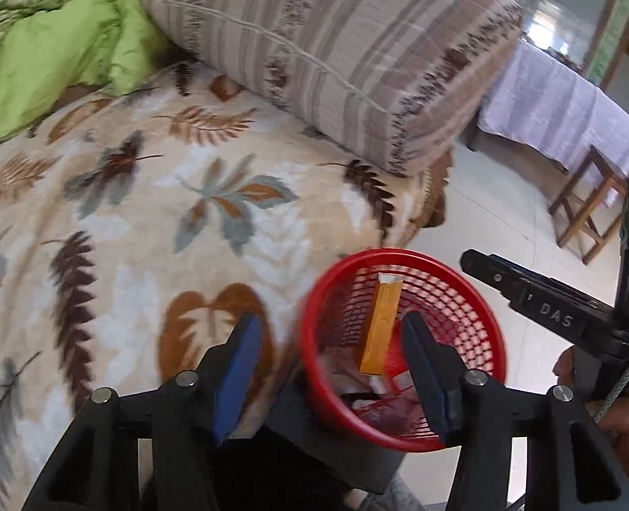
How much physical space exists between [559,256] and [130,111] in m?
1.650

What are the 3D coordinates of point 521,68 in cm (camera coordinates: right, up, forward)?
(108.1, 97.6, 112.1)

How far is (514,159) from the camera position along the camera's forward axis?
65.86 inches

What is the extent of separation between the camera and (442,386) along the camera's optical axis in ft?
0.226

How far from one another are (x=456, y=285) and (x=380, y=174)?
199mm

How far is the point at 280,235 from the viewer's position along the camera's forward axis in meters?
0.318

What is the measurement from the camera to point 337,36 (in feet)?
1.081

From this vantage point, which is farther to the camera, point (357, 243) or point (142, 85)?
point (142, 85)

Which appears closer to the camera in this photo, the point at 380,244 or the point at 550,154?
the point at 380,244

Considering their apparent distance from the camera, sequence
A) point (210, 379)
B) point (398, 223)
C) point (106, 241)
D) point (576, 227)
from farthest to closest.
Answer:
point (576, 227)
point (398, 223)
point (106, 241)
point (210, 379)

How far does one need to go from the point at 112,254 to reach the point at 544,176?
89.62 inches

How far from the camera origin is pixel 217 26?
434mm

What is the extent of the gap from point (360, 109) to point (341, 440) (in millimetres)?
417

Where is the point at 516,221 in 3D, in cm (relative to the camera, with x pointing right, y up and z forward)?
(94.3, 14.9, 120.7)

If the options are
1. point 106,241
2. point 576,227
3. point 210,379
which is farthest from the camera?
point 576,227

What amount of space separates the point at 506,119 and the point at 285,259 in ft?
5.593

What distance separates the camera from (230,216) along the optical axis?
1.048 ft

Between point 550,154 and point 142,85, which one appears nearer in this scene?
point 142,85

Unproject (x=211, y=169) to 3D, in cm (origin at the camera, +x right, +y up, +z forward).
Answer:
(-13.3, 10.8, 36.8)

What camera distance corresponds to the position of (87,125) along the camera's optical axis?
1.297 ft

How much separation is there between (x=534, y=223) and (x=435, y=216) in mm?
1013

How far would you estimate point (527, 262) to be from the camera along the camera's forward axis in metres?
1.034

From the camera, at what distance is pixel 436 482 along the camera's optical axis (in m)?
0.536
